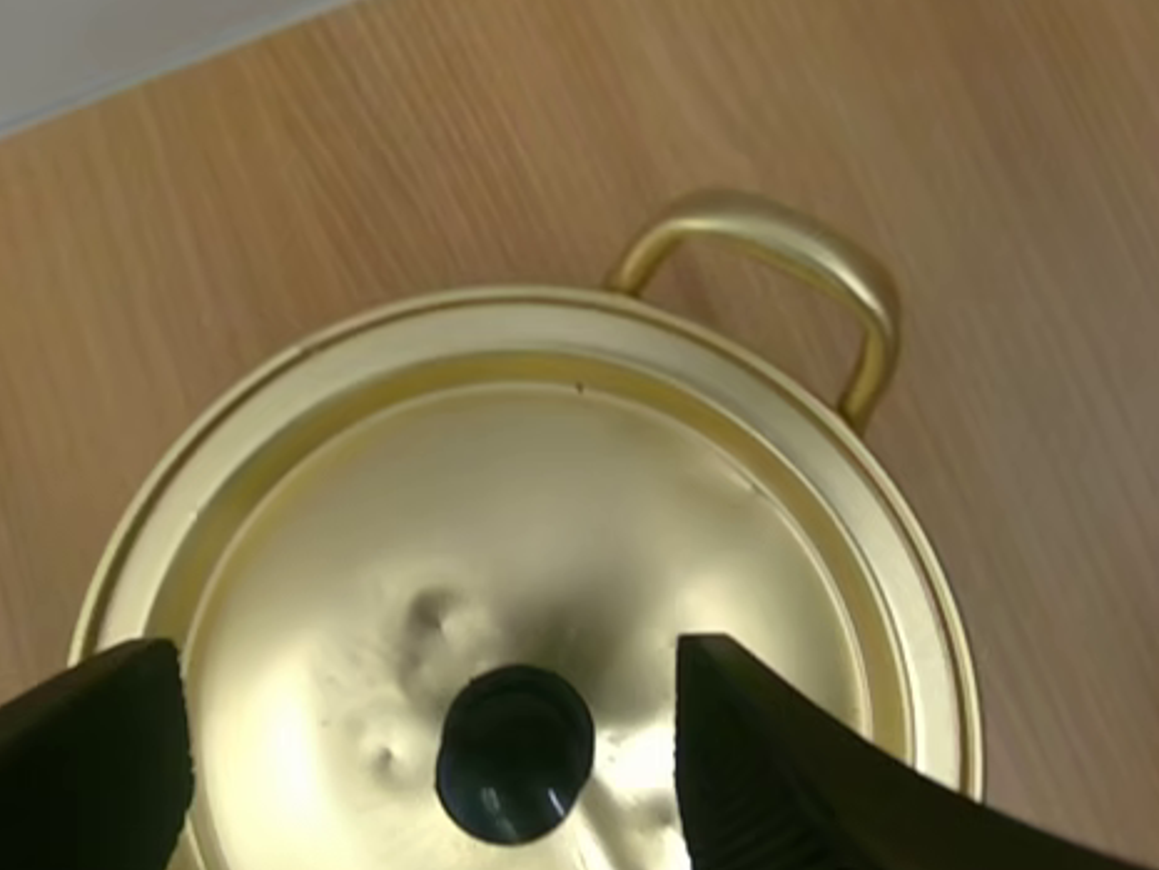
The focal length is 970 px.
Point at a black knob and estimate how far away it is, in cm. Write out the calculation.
Location: (517, 754)
Opposite edges: (498, 843), (533, 667)
Size in pixels = √((533 - 498)² + (843 - 667)²) = 179 px
Physical size ≈ 2.9 cm
Depth = focal length × physical size / size in pixels = 970 × 2.9 / 179 = 15.7 cm
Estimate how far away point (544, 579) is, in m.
0.185
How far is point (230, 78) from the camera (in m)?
0.269
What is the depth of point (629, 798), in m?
0.178
